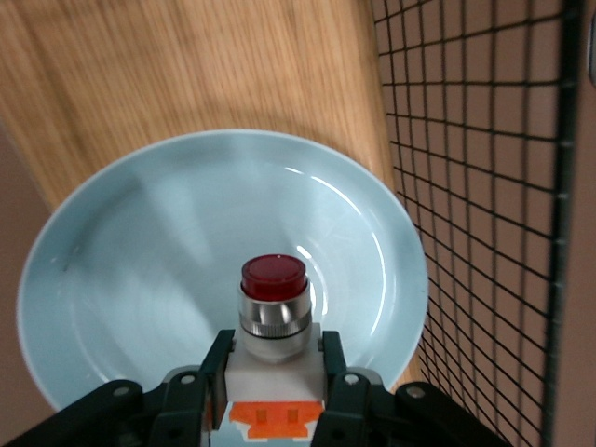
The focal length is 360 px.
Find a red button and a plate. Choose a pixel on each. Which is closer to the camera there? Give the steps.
Red button: at (272, 277), depth ≈ 12.4 cm
Plate: at (131, 278), depth ≈ 16.8 cm
Depths: 12.4 < 16.8
Answer: red button
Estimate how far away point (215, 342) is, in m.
0.148
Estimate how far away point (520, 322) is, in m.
0.125
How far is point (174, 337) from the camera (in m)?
0.184
